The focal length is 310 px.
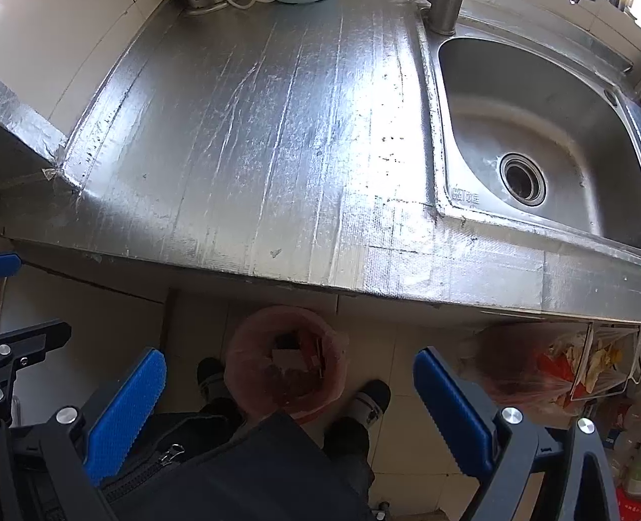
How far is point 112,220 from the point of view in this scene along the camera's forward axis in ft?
1.012

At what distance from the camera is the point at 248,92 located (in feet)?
1.101

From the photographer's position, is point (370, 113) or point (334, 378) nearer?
point (370, 113)

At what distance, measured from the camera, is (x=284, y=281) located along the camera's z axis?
277mm

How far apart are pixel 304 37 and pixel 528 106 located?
1.498 feet

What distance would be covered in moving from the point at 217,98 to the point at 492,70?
0.468 meters

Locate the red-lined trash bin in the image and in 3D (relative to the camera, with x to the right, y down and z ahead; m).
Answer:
(288, 366), at (-0.094, 0.323, 0.909)

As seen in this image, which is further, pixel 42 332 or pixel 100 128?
pixel 100 128

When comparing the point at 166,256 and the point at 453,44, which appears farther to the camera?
the point at 453,44

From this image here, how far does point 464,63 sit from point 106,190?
0.582m

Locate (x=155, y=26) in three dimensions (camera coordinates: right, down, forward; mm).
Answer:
(-261, -397, 353)

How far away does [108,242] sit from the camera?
0.991ft

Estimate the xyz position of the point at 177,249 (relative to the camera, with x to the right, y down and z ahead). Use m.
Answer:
(-0.144, -0.012, 0.293)

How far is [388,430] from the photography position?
87.6cm

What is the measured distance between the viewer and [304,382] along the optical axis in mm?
891

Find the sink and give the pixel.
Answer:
[542,143]

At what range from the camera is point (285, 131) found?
0.315m

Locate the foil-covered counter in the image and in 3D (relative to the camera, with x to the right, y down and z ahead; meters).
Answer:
(270, 143), at (-0.052, -0.126, 0.313)

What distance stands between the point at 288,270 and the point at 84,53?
397 millimetres

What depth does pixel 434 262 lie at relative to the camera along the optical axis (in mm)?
265
